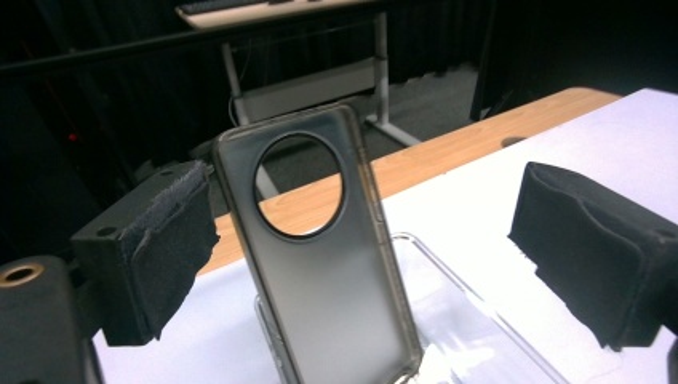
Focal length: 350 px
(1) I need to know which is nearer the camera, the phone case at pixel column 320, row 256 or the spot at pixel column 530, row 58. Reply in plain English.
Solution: The phone case at pixel column 320, row 256, it seems.
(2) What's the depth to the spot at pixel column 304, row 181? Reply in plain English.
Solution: It's roughly 5.4ft from the lens.
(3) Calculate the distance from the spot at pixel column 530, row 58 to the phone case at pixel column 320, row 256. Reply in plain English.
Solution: About 4.8ft.
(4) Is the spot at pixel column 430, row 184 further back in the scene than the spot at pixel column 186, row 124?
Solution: no
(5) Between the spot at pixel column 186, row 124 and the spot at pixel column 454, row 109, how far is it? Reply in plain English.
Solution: Roughly 5.0ft in a straight line.
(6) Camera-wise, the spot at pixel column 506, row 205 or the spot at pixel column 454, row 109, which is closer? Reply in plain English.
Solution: I'd say the spot at pixel column 506, row 205.
